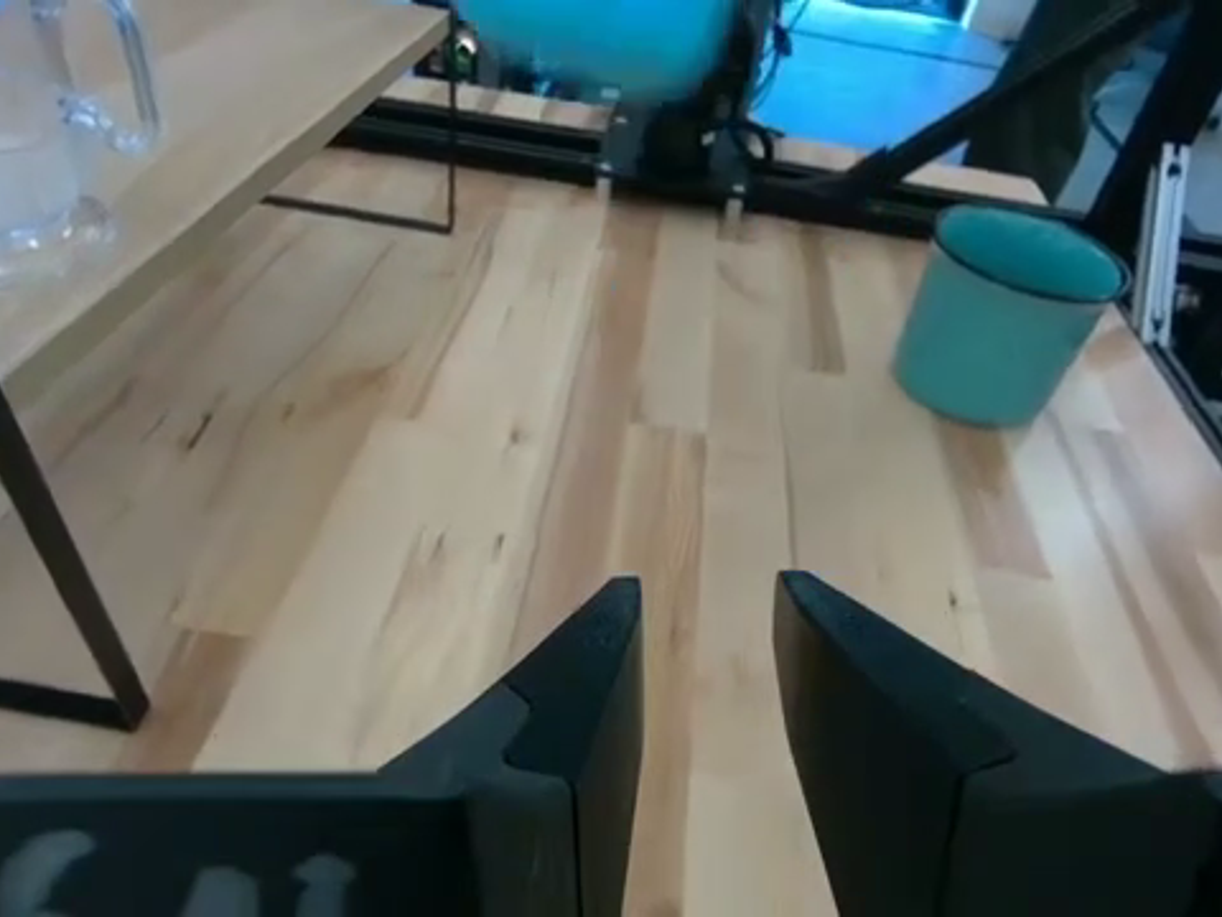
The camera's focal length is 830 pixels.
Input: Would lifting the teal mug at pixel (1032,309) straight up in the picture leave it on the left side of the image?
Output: no
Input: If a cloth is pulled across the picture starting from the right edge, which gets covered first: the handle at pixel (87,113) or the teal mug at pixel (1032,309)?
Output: the teal mug
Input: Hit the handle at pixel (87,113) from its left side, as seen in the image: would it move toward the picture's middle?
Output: yes
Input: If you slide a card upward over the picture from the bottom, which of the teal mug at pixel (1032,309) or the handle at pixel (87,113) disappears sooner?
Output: the teal mug
